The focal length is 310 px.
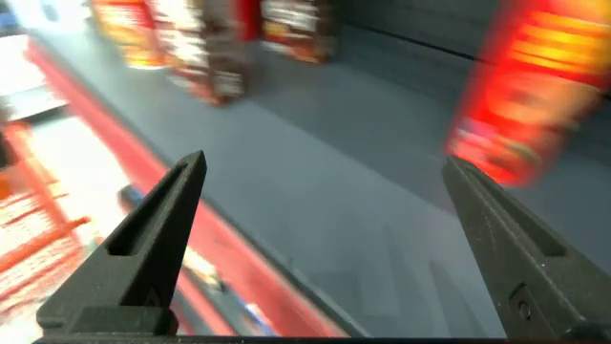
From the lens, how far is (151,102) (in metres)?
0.386

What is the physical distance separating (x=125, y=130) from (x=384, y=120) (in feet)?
0.951

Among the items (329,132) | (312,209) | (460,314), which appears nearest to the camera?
(460,314)

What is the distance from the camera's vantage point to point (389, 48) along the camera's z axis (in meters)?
0.427

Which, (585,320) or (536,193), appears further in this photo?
(536,193)

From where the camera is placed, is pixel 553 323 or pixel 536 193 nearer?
pixel 553 323

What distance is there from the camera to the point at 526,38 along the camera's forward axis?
23.0 cm

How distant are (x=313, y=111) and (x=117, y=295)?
322 mm

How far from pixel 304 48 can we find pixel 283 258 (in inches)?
13.24

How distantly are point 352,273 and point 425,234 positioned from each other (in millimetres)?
68

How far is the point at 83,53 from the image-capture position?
484 mm

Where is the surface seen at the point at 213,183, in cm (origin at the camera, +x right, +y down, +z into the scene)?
(-8.4, 1.1, 28.9)

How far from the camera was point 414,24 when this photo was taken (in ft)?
1.277

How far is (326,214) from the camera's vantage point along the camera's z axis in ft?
0.854

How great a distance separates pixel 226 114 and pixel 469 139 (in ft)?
0.854

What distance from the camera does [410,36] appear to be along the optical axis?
0.402 m

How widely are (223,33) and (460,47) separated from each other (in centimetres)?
27.0

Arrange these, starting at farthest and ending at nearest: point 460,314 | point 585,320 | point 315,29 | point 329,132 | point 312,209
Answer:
point 315,29 → point 329,132 → point 312,209 → point 460,314 → point 585,320

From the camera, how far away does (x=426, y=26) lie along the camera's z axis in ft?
1.252

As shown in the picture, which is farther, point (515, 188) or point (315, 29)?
point (315, 29)

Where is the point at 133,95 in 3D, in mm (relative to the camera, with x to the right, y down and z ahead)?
(-219, -99, 399)

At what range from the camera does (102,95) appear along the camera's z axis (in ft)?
1.314

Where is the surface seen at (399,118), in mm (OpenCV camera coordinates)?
(107, -60, 353)
